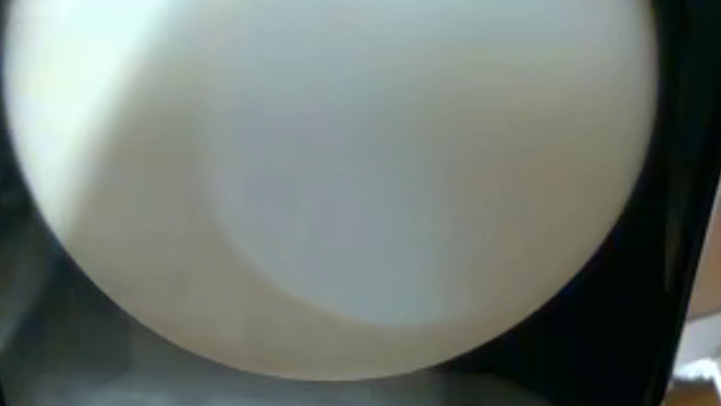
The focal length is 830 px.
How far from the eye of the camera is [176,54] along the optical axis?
2.69 inches

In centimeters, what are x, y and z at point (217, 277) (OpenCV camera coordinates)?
(-1.4, 0.7, 7.9)

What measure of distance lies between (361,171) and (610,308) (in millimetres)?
29

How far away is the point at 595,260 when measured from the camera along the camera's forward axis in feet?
0.26

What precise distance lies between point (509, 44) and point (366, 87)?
12 millimetres

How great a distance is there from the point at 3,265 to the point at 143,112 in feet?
0.07

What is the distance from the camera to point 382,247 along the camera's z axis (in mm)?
78

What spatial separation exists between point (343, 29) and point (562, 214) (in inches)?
1.06

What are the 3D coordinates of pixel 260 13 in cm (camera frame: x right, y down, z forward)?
(-0.8, -1.6, 6.7)

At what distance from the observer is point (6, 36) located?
68 millimetres

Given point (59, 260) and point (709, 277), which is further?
point (709, 277)

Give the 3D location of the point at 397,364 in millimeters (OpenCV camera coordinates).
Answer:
(4, 16, 84)

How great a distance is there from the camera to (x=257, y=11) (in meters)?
0.07

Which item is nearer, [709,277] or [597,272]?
[597,272]

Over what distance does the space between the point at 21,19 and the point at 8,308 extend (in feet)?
0.10

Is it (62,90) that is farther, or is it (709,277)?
(709,277)

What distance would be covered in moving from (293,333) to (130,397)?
0.063 ft

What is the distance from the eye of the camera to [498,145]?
73 millimetres

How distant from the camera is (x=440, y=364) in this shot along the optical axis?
0.277 feet

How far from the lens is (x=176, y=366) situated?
8.4 centimetres

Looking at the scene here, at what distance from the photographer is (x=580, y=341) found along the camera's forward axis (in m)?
0.08
